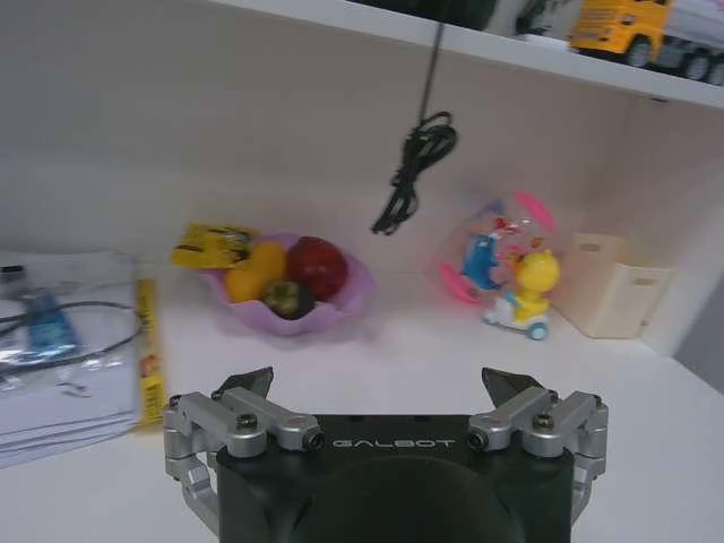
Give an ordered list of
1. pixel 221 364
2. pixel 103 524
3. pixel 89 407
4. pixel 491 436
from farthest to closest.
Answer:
1. pixel 221 364
2. pixel 89 407
3. pixel 103 524
4. pixel 491 436

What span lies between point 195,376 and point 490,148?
0.51 metres

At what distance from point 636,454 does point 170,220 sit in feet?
2.01

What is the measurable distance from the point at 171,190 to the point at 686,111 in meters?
0.71

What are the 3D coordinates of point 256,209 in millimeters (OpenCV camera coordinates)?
(-139, -91, 619)

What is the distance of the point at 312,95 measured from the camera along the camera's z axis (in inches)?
22.18

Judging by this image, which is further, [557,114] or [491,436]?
[557,114]

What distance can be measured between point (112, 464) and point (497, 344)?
17.77 inches

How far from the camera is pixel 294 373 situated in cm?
46.7

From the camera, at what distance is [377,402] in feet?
1.48

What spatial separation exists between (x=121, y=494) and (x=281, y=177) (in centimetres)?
41.5

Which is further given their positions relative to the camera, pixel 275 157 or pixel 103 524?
pixel 275 157

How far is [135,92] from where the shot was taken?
0.52 m

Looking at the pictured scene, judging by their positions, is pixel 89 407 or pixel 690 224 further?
pixel 690 224

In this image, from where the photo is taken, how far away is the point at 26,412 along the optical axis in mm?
352

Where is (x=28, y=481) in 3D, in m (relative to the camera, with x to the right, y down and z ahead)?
(-0.235, 0.148, 0.316)

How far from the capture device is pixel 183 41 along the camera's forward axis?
0.50 meters

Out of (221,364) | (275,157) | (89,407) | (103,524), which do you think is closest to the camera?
(103,524)

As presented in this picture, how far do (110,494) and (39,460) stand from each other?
0.211 feet

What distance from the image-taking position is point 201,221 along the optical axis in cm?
61.0

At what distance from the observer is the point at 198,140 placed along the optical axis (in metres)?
0.56

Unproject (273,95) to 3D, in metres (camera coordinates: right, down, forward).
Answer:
(-0.104, -0.225, 0.552)

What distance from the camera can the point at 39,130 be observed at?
51.4 cm
